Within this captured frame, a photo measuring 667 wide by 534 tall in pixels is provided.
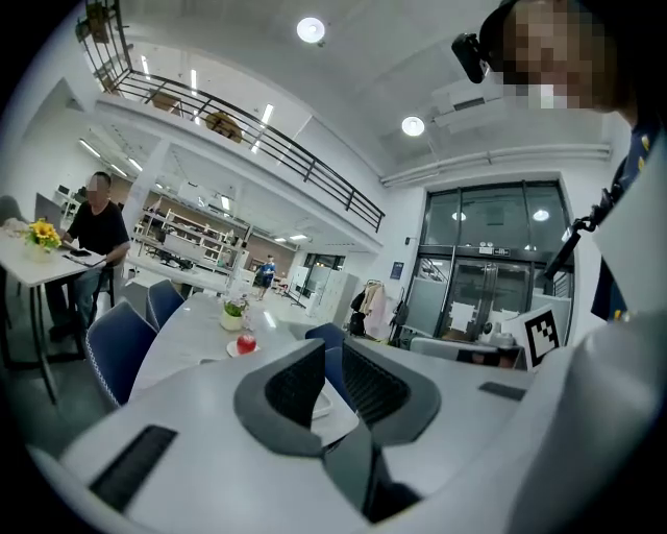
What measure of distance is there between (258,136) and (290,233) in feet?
10.72

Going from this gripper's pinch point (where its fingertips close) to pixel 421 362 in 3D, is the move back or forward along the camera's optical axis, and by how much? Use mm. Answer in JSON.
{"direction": "back", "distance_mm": 48}

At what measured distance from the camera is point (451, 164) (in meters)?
2.92

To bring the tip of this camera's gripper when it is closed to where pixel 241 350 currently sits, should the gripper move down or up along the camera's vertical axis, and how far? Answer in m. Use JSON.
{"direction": "down", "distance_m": 0.289}

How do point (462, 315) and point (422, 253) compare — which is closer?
point (462, 315)

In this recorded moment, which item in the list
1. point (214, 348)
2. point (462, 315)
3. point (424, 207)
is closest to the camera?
point (214, 348)

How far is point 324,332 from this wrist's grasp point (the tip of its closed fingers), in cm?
117.0

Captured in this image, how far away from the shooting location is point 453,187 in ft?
10.70

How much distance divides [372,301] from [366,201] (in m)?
2.75

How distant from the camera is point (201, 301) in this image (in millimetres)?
855

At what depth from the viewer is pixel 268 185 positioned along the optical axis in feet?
8.27

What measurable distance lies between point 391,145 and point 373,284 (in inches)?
151.74

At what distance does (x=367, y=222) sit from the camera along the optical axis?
4194 millimetres

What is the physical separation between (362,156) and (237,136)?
128.01 inches

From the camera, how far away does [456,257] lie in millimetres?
3013

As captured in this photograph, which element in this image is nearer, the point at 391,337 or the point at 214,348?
the point at 214,348

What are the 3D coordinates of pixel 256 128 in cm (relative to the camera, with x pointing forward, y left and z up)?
(238.9, 151.8, 273.1)

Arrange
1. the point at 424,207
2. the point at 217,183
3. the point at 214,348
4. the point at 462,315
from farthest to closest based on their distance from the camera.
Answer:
the point at 424,207 > the point at 217,183 > the point at 462,315 > the point at 214,348

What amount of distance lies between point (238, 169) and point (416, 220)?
13.562 ft

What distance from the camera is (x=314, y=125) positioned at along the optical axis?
10.260 feet

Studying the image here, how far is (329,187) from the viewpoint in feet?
10.96

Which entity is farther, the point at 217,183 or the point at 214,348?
the point at 217,183

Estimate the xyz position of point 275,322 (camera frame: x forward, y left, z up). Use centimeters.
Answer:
(107.6, 41.7, -42.5)

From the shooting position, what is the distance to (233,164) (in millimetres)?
2115

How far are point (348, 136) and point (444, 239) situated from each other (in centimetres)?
365.4

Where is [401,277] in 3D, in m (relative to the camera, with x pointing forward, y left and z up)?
(3.611, -1.666, -0.319)

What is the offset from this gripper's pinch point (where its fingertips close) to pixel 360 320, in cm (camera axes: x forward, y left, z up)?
(355.0, -65.5, -130.4)
